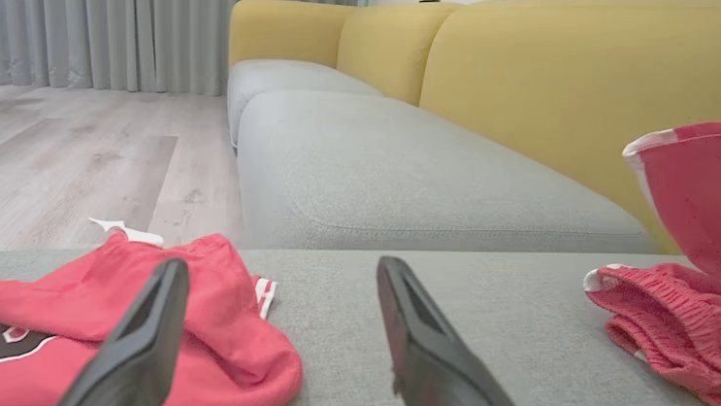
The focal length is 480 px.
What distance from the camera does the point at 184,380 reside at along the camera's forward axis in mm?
192

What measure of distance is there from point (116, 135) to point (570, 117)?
194.9 centimetres

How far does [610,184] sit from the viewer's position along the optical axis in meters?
0.906

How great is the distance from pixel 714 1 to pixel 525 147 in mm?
414

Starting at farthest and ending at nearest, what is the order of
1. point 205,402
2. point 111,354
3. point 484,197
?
1. point 484,197
2. point 205,402
3. point 111,354

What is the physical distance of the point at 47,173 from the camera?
1561 millimetres

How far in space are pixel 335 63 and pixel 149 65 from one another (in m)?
1.526

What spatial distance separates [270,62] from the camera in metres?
2.464

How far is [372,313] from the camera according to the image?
13.24 inches

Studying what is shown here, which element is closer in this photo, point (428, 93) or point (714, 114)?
point (714, 114)

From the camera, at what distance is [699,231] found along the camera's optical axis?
1.154ft

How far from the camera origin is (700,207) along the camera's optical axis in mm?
346

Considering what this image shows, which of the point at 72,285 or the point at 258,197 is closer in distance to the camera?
the point at 72,285

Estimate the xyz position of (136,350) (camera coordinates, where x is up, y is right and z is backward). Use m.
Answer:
(-0.023, -0.034, -0.068)

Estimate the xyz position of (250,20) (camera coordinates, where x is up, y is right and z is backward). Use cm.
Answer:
(104.4, -62.7, -272.4)

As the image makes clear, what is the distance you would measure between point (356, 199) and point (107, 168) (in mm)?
1402

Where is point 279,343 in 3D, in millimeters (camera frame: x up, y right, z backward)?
(-77, -43, -251)

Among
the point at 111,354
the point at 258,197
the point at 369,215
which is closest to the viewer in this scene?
the point at 111,354

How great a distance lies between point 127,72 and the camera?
3.351 meters

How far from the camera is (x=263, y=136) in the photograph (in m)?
1.044

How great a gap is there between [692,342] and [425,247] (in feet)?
1.196

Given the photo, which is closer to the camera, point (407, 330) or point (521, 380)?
point (407, 330)

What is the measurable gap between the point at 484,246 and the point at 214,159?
1545mm
